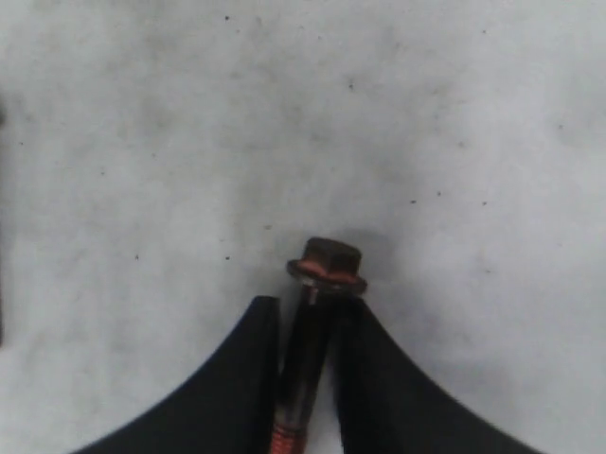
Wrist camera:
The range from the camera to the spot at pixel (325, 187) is 12.2 cm.
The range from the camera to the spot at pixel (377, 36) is 11.9 cm.
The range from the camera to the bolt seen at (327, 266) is 10.5 cm.
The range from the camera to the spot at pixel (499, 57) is 11.6 cm.
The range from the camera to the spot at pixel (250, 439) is 6.8 cm.
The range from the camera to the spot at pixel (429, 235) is 11.9 cm.
